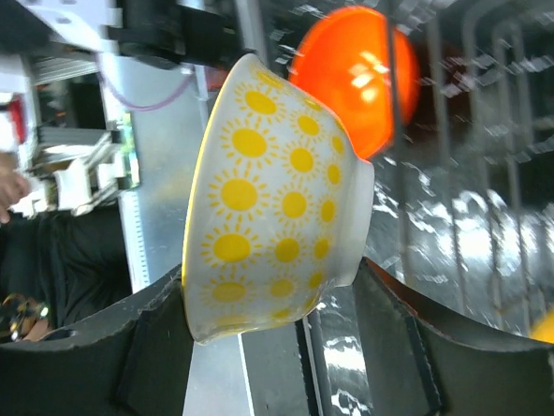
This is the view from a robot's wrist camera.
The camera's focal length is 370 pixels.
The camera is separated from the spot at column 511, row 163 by 24.3 cm.
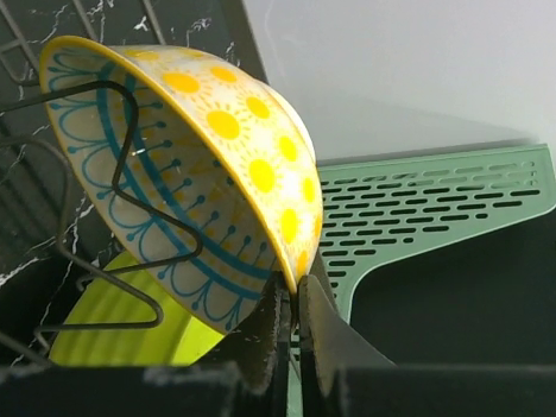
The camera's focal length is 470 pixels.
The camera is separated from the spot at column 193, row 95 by 11.9 cm.
